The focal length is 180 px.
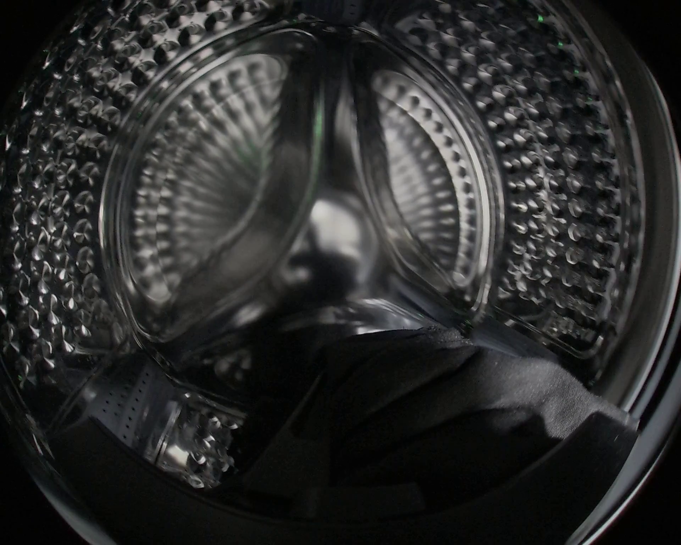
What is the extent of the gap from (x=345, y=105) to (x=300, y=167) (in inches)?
2.88

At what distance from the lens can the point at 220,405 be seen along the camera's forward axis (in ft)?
0.59

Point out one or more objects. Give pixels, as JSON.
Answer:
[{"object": "cloth", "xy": [440, 403]}, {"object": "dimpled steel drum", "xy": [568, 176]}]

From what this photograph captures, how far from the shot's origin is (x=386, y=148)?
0.15 m

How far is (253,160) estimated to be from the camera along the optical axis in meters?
0.13

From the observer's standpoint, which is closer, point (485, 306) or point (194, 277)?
point (194, 277)

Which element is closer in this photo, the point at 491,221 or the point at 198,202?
the point at 198,202

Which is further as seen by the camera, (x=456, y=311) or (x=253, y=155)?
(x=456, y=311)

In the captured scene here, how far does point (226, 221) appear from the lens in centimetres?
13.3

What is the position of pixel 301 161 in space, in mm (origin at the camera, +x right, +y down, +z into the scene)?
(-29, -83, 125)

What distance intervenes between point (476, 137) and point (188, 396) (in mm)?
496

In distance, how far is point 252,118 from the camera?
0.12 meters

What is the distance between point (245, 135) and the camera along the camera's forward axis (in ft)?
0.41

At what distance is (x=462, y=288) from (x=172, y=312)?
0.35 metres

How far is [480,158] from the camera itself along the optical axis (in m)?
0.19

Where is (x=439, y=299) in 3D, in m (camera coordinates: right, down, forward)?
(0.125, 0.035, 0.213)

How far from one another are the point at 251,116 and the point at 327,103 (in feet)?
0.23

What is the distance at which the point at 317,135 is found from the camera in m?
0.12
